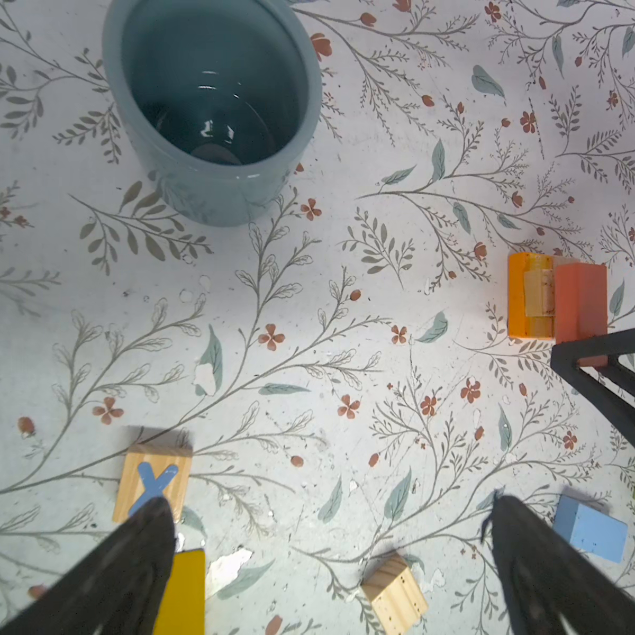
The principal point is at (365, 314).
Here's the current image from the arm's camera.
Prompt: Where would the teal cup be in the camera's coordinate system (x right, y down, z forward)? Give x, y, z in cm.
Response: (-6.2, -11.4, 18.1)

